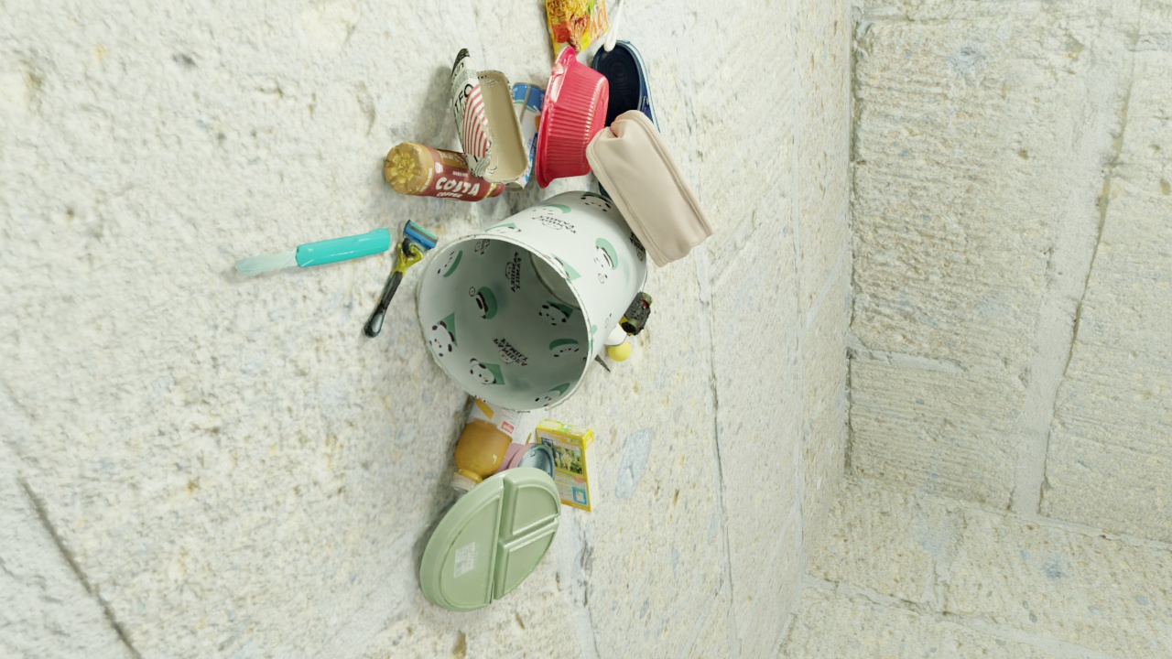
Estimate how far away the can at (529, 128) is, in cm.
110.0
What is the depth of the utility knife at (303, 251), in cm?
86.0
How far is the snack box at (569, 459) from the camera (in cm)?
131.1
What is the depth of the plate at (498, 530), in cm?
113.8
